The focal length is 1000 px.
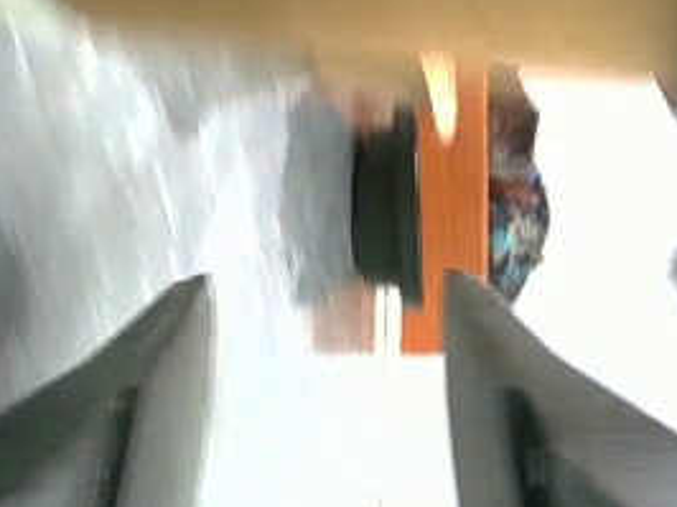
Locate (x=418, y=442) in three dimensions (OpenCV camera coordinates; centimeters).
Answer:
(5.4, 12.6, 68.7)

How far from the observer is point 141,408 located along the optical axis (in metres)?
0.097

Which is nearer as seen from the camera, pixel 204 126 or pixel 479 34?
pixel 479 34

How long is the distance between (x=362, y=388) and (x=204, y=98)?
25.3 cm

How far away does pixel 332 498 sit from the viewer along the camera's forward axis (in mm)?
367

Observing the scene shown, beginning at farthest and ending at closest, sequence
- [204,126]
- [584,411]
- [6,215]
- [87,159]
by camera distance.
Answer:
[204,126], [87,159], [6,215], [584,411]

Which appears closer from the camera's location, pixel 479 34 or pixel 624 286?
pixel 479 34

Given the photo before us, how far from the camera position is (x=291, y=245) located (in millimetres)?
295

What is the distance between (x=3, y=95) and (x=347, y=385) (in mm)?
281

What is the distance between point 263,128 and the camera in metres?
0.257

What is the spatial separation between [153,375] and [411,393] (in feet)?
1.798

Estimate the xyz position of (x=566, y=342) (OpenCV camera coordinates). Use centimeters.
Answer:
(18.3, 7.1, 81.3)

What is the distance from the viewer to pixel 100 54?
0.156m

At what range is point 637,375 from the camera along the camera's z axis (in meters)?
0.807

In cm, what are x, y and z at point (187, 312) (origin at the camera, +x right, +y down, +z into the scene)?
(-1.9, 0.7, 12.7)

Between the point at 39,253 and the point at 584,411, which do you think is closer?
the point at 584,411

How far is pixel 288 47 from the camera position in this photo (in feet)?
0.378

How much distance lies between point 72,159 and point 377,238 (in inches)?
10.33

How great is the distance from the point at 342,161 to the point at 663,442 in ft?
0.974

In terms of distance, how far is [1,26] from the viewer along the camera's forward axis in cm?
12.6

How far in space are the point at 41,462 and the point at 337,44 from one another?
0.055 metres

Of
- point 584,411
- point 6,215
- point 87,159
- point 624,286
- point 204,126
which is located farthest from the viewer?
point 624,286

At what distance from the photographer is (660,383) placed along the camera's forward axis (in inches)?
31.68
